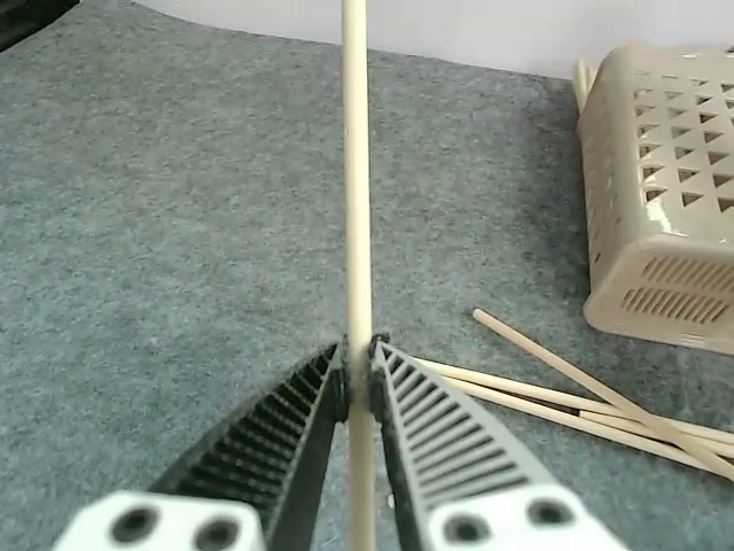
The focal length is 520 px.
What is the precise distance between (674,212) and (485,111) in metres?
0.205

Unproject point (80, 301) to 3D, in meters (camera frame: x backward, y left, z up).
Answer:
(-0.289, 0.159, -0.014)

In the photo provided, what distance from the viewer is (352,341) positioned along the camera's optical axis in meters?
0.139

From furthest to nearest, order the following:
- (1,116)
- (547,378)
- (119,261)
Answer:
(1,116) → (119,261) → (547,378)

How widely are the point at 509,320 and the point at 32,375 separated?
24.5 cm

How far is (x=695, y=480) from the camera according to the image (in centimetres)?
22.5

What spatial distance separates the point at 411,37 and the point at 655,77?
8.91 inches

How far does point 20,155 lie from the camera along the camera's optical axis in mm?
374

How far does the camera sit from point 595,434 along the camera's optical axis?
0.236 metres

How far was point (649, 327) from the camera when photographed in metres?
0.266

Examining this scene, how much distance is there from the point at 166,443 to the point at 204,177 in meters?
0.189

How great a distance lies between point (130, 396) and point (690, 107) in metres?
0.330

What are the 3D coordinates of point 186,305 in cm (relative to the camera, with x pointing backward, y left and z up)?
(-28.6, 10.0, -1.7)

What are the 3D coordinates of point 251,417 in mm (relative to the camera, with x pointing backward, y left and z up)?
(-101, 22, -28)

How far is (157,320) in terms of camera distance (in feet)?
0.919

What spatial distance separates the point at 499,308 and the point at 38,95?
1.328ft

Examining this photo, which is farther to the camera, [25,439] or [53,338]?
[53,338]

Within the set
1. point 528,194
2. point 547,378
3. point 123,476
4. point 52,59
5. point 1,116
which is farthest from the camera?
point 52,59

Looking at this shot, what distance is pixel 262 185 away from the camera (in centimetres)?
35.2

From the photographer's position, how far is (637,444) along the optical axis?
232 millimetres

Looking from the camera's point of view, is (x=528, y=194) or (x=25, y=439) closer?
(x=25, y=439)

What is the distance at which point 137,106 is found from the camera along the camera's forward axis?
41.3cm

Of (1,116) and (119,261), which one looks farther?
(1,116)
